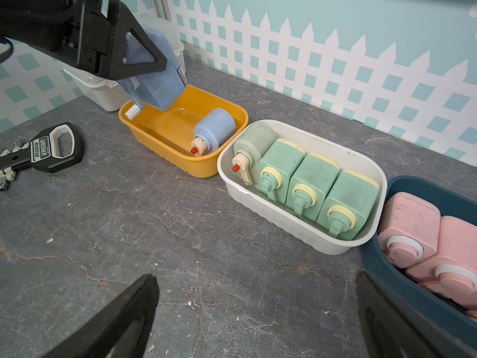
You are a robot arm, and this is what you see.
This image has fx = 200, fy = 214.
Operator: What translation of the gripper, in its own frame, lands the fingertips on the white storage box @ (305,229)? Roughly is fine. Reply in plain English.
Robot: Go 0.07 m to the right, 0.09 m down and 0.14 m forward.
